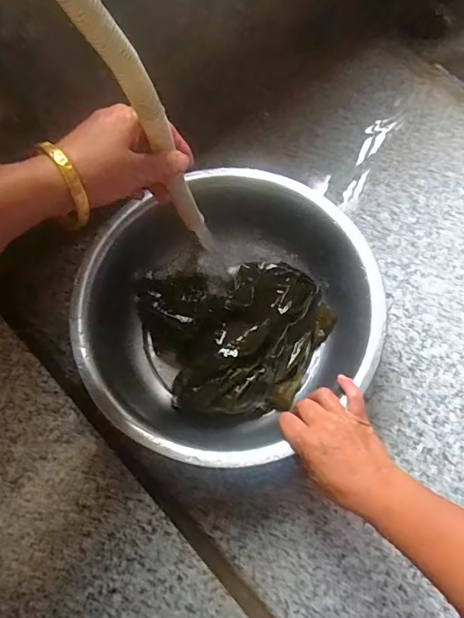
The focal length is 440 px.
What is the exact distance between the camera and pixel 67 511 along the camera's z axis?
47.0 centimetres

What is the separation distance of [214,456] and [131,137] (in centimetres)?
29.5

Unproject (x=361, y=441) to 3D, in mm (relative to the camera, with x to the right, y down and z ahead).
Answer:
(118, 120, 401)

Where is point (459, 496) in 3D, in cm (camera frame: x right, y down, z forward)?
(26.4, 21.8, 51.3)

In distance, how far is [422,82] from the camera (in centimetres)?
73.2

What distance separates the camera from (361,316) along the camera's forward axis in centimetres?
49.6

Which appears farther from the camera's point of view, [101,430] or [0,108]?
[101,430]

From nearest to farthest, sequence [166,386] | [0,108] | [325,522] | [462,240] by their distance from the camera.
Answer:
[0,108], [325,522], [166,386], [462,240]

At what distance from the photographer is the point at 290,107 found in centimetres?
69.4

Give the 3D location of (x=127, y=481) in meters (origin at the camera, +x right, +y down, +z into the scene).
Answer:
(-0.113, 0.186, 0.474)

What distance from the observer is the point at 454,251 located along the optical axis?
628 millimetres

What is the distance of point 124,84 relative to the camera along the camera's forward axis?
27.8 cm

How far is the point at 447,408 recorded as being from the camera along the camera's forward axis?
546 millimetres

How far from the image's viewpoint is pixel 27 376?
52.1cm

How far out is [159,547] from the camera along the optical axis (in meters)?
0.46

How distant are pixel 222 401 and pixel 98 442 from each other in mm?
146

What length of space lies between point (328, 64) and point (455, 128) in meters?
0.23

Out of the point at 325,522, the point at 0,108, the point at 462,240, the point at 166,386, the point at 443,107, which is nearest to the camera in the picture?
the point at 0,108

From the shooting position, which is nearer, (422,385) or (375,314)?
(375,314)

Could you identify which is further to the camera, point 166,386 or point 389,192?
point 389,192

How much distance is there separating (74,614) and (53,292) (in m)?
0.38

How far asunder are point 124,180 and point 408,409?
0.44 meters

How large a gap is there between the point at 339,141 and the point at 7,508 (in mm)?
668
